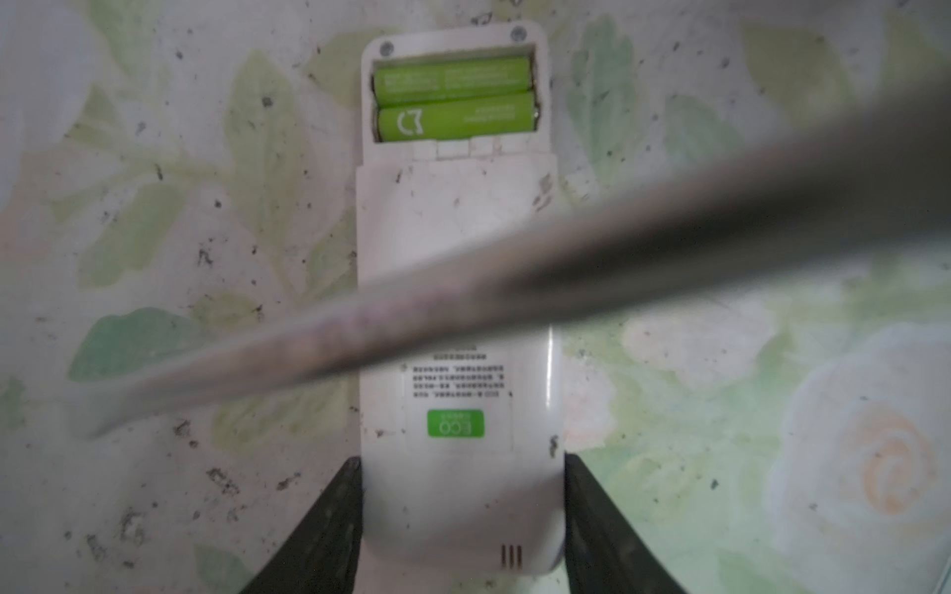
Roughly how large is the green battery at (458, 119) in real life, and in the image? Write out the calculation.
Actual span ≈ 4.3 cm
Endpoints: (377, 128), (535, 111)
Span in pixels = sqrt((535 - 377)^2 + (128 - 111)^2) = 159 px
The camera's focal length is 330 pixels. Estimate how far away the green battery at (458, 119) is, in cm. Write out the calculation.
Distance from the camera = focal length * actual span / span in pixels = 330 * 4.3 / 159 = 8.9 cm
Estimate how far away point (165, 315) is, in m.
0.113
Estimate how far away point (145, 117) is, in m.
0.112
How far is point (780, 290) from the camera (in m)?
0.101
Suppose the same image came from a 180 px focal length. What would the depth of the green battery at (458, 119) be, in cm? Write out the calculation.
Distance from the camera = focal length * actual span / span in pixels = 180 * 4.3 / 159 = 4.9 cm
